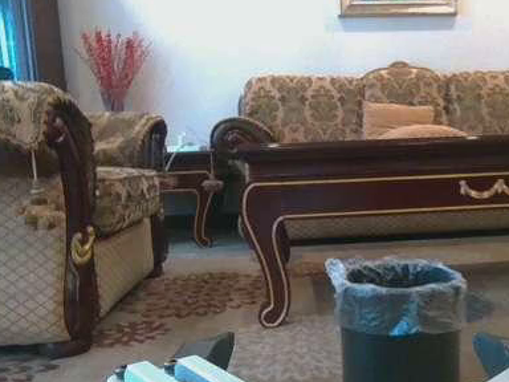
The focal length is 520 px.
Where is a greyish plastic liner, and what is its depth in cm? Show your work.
Location: (390, 296)
Edge pixels: (336, 297), (465, 297)
Apparent size = 465 − 336 = 129 px
True size ≈ 22.0 cm
Distance from the camera = focal length × true size ÷ apparent size = 520 × 22.0 ÷ 129 = 88.7 cm
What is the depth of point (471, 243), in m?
2.594
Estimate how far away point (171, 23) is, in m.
3.405
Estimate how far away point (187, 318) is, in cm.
160.0
